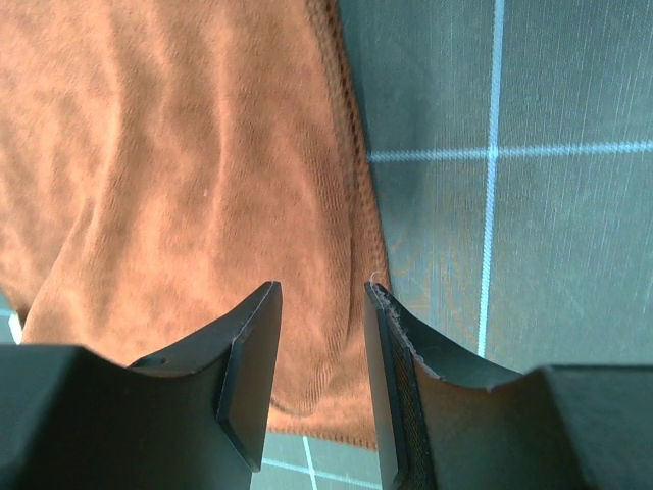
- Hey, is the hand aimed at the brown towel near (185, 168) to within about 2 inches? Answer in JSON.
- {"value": false}
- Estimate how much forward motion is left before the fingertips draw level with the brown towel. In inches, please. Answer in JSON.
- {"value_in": 2.8}
